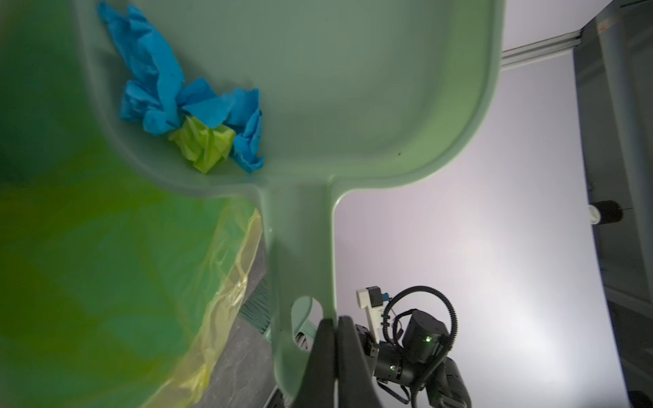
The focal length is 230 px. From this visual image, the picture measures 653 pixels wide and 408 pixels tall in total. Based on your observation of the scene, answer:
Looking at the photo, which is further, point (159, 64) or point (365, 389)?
point (159, 64)

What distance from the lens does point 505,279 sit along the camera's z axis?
2.341ft

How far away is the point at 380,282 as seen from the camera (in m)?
0.79

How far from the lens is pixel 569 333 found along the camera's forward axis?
26.77 inches

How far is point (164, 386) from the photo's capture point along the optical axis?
0.269 feet

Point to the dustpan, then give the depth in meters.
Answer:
(353, 88), 0.100 meters

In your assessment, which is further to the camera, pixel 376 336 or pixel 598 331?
pixel 598 331

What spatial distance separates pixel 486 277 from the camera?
0.72m

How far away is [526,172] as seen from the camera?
69.5 centimetres

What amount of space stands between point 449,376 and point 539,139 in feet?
2.23

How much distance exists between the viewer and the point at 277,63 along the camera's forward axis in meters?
0.10

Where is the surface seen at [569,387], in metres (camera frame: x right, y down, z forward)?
(0.711, 0.518, 0.680)

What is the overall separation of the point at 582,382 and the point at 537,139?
683mm

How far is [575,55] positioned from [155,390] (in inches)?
42.13

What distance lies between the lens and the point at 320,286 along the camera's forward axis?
8.9cm

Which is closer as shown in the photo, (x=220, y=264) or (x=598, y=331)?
(x=220, y=264)

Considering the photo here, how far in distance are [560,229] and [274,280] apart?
3.032 ft

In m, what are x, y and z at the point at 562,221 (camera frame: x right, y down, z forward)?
(0.690, 0.057, 0.681)
